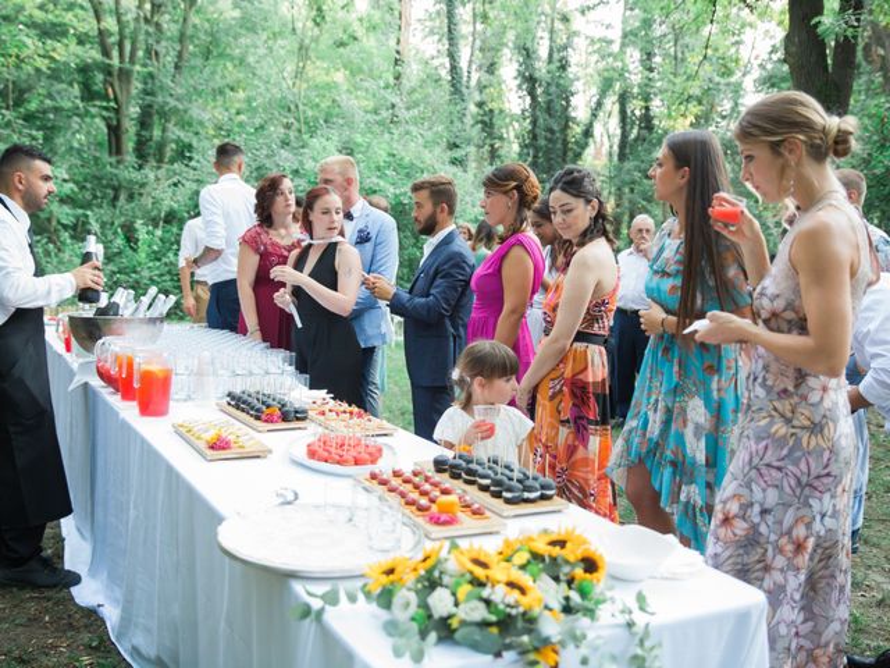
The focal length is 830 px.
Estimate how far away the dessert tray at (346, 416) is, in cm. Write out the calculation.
Opposite edges: (308, 408), (395, 431)
True size ≈ 29.6 cm
Size in the image = sqrt((395 - 308)^2 + (431 - 408)^2) = 90 px
Depth = focal length * true size / size in the image = 830 * 29.6 / 90 = 273.0 cm
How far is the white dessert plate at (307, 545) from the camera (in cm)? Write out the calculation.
Opposite edges: (216, 540), (423, 540)
True size ≈ 39.2 cm
Size in the image = 423 - 216 = 207 px
Depth = focal length * true size / size in the image = 830 * 39.2 / 207 = 157.2 cm
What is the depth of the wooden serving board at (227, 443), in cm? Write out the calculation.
Opposite edges: (173, 425), (270, 453)
True size ≈ 28.1 cm
Size in the image = sqrt((270 - 173)^2 + (453 - 425)^2) = 101 px
Depth = focal length * true size / size in the image = 830 * 28.1 / 101 = 230.9 cm
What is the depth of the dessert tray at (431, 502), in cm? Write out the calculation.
Opposite edges: (363, 476), (502, 527)
True size ≈ 32.0 cm
Size in the image = sqrt((502 - 363)^2 + (527 - 476)^2) = 148 px
Depth = focal length * true size / size in the image = 830 * 32.0 / 148 = 179.5 cm
